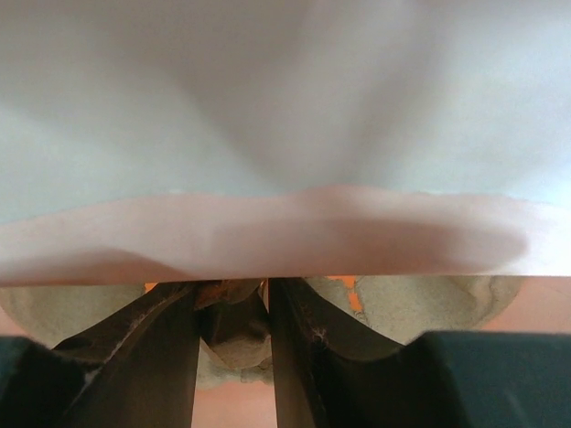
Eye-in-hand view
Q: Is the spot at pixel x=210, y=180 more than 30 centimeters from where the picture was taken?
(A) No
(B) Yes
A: A
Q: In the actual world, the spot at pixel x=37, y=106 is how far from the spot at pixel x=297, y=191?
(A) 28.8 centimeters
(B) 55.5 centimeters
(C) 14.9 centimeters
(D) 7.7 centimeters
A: D
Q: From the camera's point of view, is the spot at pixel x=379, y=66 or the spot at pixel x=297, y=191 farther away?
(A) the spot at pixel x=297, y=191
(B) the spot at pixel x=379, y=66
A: A
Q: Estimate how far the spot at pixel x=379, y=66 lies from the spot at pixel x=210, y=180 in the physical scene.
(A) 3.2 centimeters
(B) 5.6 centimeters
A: B
